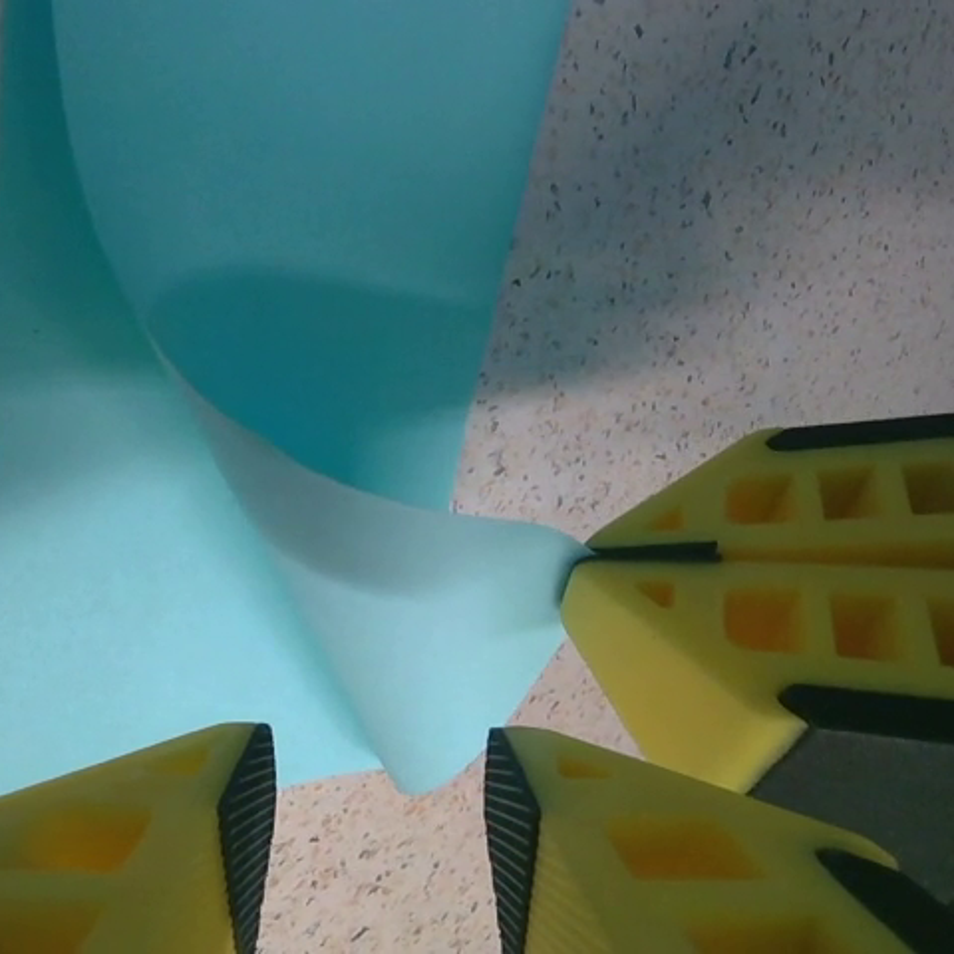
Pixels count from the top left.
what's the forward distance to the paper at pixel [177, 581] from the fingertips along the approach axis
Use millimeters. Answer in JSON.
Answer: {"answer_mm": 46}
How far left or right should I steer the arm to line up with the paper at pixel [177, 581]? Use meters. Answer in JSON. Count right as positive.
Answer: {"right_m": -0.036}
